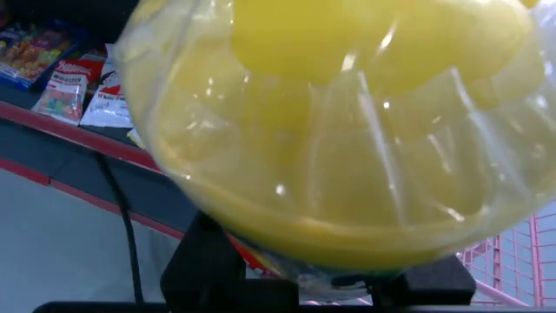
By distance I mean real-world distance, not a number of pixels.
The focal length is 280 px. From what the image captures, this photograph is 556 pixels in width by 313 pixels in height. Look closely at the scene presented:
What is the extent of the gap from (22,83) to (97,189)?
425mm

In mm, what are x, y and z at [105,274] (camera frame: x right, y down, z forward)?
(-580, 386, 966)

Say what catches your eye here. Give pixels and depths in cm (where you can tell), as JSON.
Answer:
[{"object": "chip can", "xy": [347, 130]}, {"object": "red-edged shelf", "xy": [52, 122], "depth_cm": 67.1}, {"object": "pink cart", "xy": [521, 261]}, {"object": "black cable", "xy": [127, 223]}]

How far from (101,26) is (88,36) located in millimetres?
46

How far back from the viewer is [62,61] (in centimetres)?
70.8

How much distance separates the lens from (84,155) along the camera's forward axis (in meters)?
1.07

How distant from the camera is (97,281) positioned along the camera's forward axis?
3.136ft

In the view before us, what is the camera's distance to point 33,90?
0.70 m

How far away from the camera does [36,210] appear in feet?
3.49

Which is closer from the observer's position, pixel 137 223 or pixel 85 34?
pixel 85 34

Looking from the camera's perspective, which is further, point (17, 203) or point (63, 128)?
point (17, 203)

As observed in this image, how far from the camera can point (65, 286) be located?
0.95 m

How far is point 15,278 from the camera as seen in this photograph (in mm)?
960

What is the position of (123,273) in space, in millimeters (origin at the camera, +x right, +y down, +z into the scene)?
(-519, 384, 967)

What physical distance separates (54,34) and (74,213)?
24.69 inches

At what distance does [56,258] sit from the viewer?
0.99m

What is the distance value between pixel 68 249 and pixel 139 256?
25.7 centimetres
